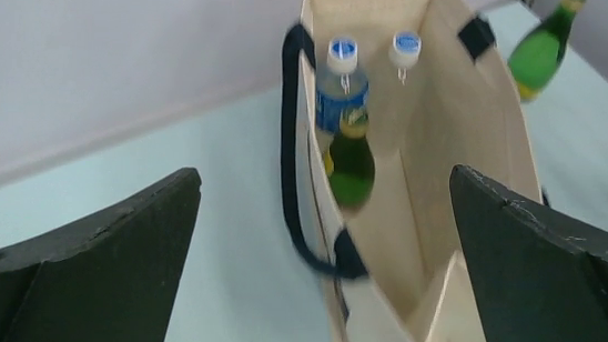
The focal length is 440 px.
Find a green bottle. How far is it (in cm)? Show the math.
Location: (536, 59)
Edges: (533, 29), (564, 54)
Size in pixels = √((564 - 533)² + (54 - 29)²) = 40 px
Physical size ≈ 5.3 cm
Depth = focal length · physical size / size in pixels = 440 · 5.3 / 40 = 58.3 cm
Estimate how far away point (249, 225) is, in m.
0.535
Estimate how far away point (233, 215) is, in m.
0.541
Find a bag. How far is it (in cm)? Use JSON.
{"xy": [389, 262], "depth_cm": 51.5}
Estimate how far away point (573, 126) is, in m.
0.645
